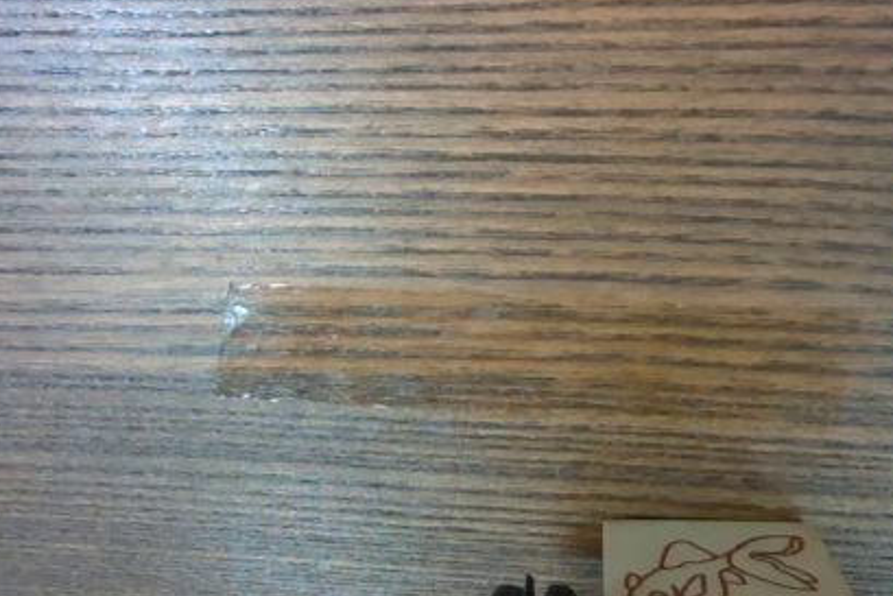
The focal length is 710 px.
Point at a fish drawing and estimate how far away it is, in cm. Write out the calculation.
Location: (684, 586)
Edge pixels: (625, 586), (815, 577)
Size in pixels = √((815 - 625)² + (586 - 577)²) = 190 px
True size ≈ 2.5 cm
Depth = focal length · true size / size in pixels = 710 · 2.5 / 190 = 9.3 cm
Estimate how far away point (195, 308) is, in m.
0.106
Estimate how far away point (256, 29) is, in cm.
9.5
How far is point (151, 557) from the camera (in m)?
0.118
